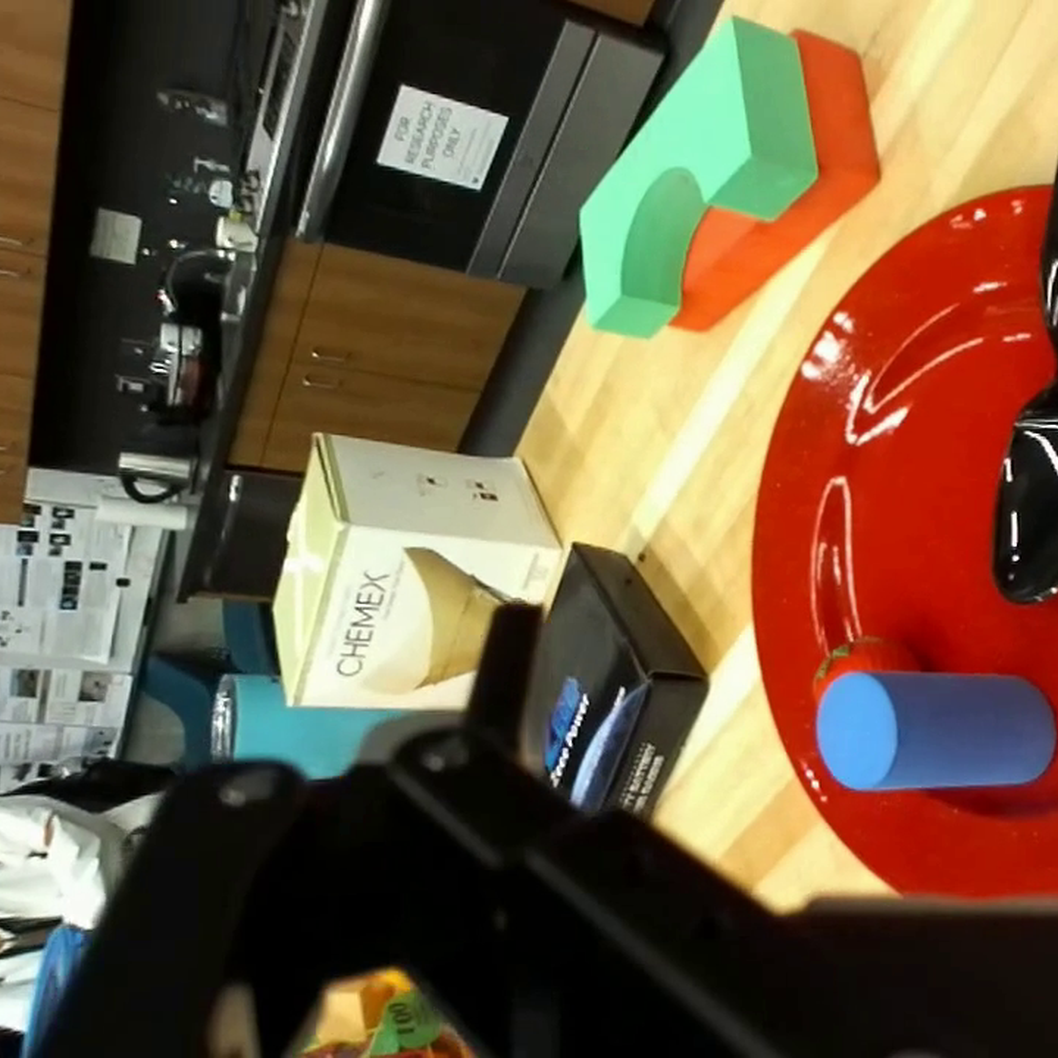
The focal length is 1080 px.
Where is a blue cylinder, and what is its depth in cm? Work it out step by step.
Pixel: (916, 729)
Edge pixels: (816, 731), (1055, 731)
Apparent size = 1055 - 816 = 239 px
Actual size ~ 8.4 cm
Distance from the camera = focal length * actual size / apparent size = 1080 * 8.4 / 239 = 38.0 cm
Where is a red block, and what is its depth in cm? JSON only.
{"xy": [745, 247], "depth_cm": 52.1}
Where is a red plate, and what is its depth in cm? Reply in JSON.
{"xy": [922, 372], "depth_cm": 43.7}
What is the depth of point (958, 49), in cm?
44.9
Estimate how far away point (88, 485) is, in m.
3.805
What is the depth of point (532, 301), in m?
3.451
